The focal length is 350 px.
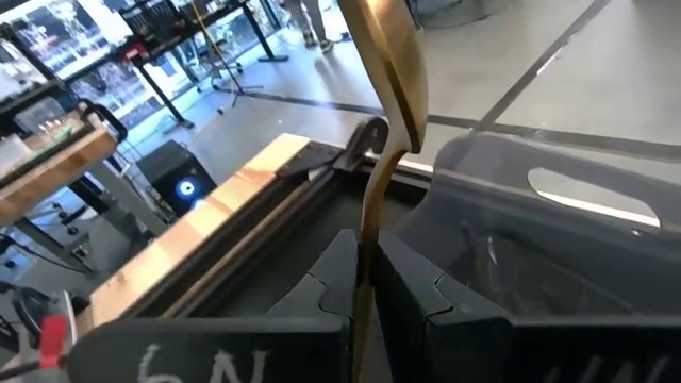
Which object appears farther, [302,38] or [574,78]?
[302,38]

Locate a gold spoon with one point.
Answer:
(402, 96)

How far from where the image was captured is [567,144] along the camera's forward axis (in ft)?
4.512

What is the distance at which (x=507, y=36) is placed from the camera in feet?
7.353

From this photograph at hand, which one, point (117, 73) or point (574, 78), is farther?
point (117, 73)

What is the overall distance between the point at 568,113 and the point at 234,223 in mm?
1639

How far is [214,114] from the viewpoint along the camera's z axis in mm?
3545

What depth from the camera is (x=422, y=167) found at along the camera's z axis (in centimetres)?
30.2

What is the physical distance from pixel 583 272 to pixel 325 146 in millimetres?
260

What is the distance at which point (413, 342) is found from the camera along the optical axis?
0.218 ft

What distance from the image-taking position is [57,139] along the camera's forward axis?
121.8 cm

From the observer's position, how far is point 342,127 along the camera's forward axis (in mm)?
2223

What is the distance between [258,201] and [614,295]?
0.972ft

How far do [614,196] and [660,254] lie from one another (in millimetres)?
29

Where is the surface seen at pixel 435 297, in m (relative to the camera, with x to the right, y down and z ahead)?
(0.018, 0.020, 0.065)

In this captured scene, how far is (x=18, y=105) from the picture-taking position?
197.3cm

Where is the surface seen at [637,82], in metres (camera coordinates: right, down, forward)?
(1.286, -0.455, 1.468)

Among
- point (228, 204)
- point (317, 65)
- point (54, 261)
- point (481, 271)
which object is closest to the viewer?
point (481, 271)
